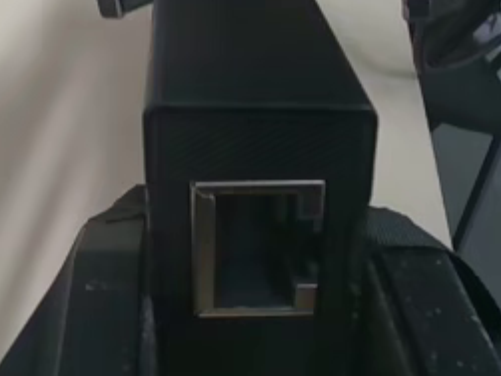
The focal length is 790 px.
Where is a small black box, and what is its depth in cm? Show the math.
Pixel: (260, 123)
Endpoints: (150, 267), (354, 267)
Size in the image = 354 - 150 = 204 px
Actual size ~ 1.9 cm
Distance = focal length * actual size / size in the image = 790 * 1.9 / 204 = 7.4 cm
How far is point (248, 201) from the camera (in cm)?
7.4
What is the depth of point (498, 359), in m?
0.065
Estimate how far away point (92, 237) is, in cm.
8.1
